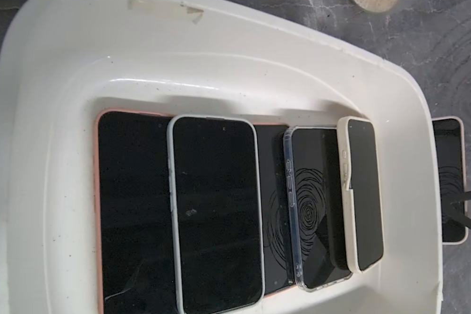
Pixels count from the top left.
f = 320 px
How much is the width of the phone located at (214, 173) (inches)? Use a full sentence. The phone located at (214, 173) is approximately 2.9 in in width.
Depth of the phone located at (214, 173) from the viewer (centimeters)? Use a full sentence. In camera coordinates, the phone located at (214, 173) has a depth of 25.0 cm.
